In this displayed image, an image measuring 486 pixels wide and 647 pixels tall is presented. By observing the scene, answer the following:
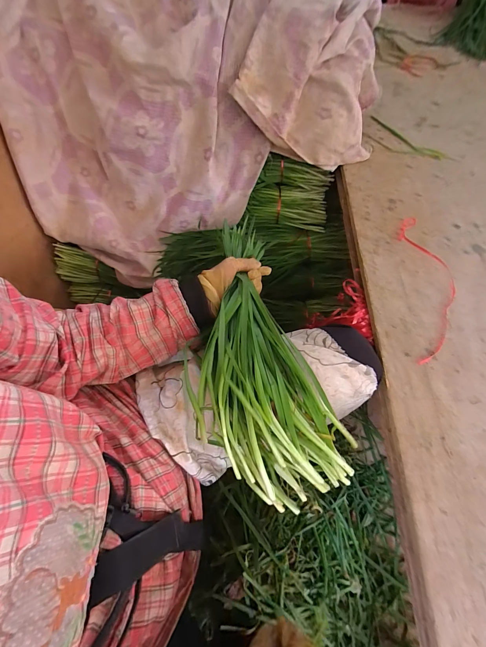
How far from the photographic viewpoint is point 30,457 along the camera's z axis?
19.2 cm

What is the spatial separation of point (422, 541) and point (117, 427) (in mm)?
352

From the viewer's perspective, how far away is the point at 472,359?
361 millimetres

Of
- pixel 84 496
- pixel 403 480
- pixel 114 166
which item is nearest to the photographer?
pixel 84 496

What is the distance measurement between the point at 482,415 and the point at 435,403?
0.182ft

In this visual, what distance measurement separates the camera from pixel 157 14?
18.89 inches

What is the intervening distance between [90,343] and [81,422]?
0.09 meters

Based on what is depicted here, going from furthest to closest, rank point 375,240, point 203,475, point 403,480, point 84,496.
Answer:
point 375,240
point 203,475
point 403,480
point 84,496

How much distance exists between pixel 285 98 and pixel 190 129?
17.8 centimetres

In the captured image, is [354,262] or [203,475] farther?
[354,262]

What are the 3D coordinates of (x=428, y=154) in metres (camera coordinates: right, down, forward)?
(0.394, -0.360, 0.571)

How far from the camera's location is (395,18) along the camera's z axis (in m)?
0.88

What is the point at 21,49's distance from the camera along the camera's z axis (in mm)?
471

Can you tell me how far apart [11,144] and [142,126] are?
25.5 cm

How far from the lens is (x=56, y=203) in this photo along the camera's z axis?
23.16 inches

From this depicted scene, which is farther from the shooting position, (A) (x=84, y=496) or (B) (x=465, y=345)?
(B) (x=465, y=345)

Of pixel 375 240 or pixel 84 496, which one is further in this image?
pixel 375 240

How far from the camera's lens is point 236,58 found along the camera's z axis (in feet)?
1.56

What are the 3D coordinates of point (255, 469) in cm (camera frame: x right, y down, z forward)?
(1.3, 14.8, 27.1)

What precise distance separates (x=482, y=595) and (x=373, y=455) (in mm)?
410

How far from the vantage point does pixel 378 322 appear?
1.267ft

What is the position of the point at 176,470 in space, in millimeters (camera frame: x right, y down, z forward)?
(-81, 179, 326)

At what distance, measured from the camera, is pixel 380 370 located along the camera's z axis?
0.35m
